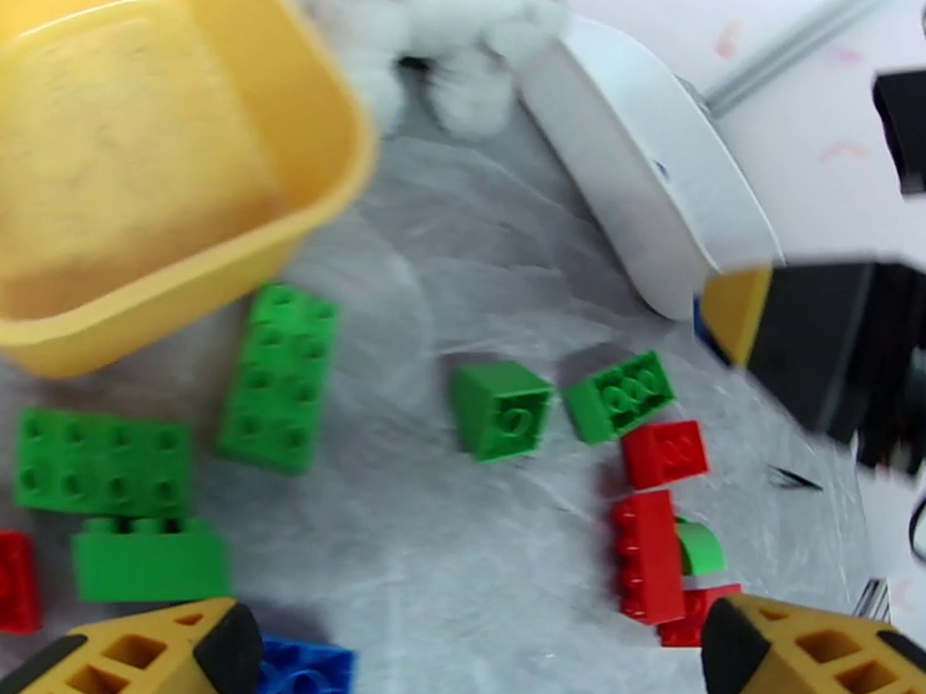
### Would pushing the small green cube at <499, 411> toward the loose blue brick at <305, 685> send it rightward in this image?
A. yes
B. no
B.

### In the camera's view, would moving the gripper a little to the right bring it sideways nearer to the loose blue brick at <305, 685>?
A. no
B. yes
A.

